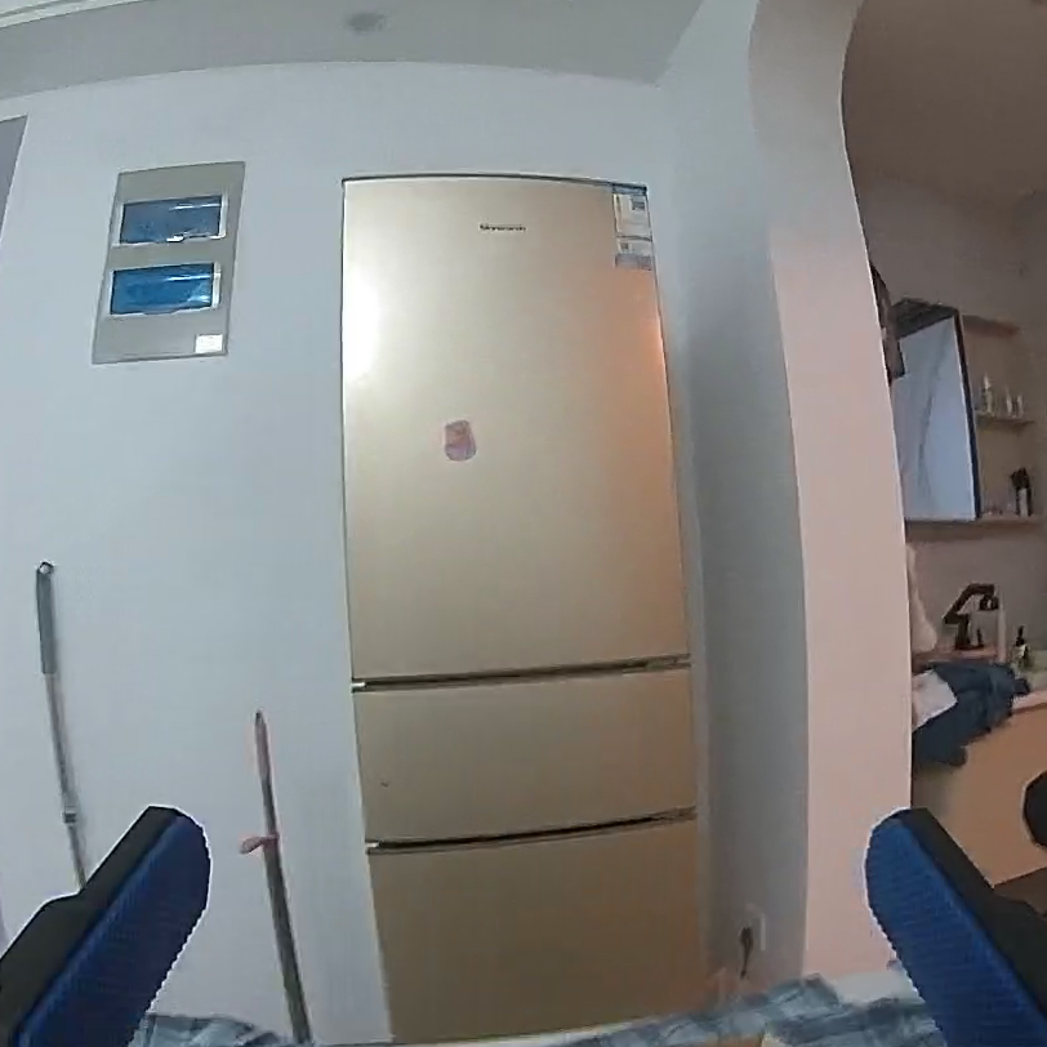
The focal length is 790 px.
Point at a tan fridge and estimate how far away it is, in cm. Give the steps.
Position in the image: (515, 547)
Endpoints: (350, 612), (682, 592)
Apparent span = √((682 − 350)² + (612 − 592)²) = 333 px
True span ≈ 51.0 cm
Distance = focal length × true span ÷ apparent span = 790 × 51.0 ÷ 333 = 121.0 cm
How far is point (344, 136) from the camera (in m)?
1.68
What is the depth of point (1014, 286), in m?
2.04
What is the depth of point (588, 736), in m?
1.19
